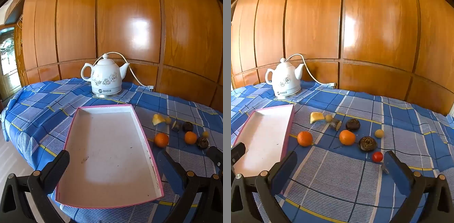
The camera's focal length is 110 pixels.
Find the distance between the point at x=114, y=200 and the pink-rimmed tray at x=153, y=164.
10.2 centimetres

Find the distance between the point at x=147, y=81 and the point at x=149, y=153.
47.1 centimetres

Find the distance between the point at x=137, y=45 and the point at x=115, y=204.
64.1 centimetres

